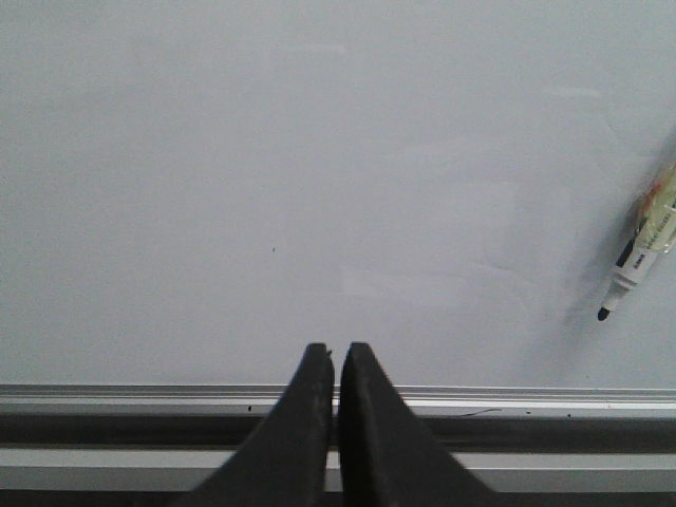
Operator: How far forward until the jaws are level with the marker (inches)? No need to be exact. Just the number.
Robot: 6
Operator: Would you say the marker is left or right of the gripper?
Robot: right
